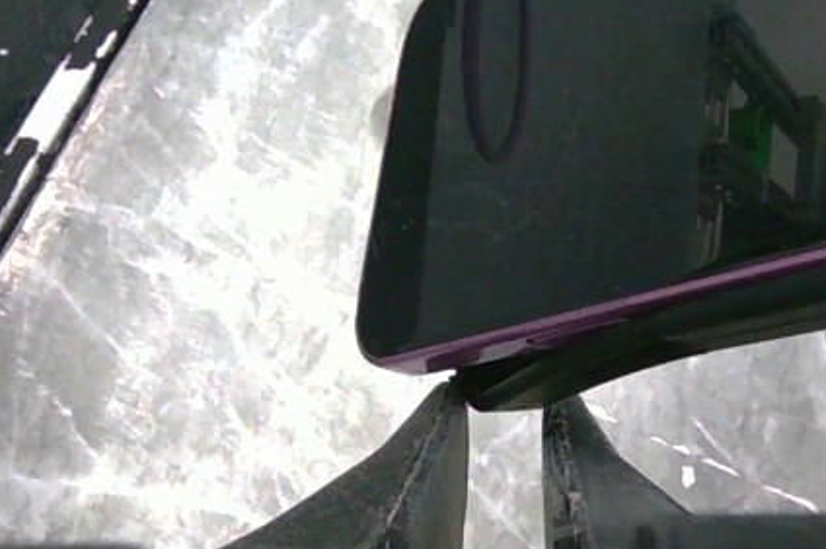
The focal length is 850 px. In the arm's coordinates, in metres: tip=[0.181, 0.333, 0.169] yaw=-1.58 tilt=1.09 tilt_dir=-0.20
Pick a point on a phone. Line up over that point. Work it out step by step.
Phone: at (717, 160)
Going straight down, the gripper lands at: (508, 409)
Error right in the picture ≈ -0.003 m
Error up in the picture ≈ 0.019 m
Picture right, in the arm's axes = (cos(yaw), sin(yaw)) = (cos(-1.58), sin(-1.58)) = (-0.009, -1.000)
Picture up, in the arm's axes = (-sin(yaw), cos(yaw)) = (1.000, -0.009)
Move = error right · picture right + error up · picture up = -0.003 · (-0.009, -1.000) + 0.019 · (1.000, -0.009) = (0.019, 0.003) m
New position = tip + move = (0.181, 0.333) + (0.019, 0.003) = (0.200, 0.336) m
Length of the move = √(0.019² + 0.003²) = 0.019 m
Lined up before the move (within 0.02 m)? 0.019 < 0.02, so yes
